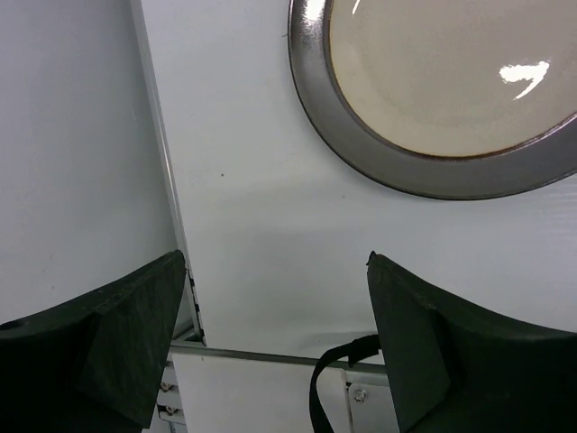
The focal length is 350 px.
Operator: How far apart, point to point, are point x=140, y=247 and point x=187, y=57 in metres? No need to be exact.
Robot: 0.23 meters
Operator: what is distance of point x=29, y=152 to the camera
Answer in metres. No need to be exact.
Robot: It's about 0.32 meters away.
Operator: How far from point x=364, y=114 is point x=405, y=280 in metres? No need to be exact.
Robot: Approximately 0.17 meters.
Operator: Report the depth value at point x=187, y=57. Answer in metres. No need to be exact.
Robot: Approximately 0.31 meters.
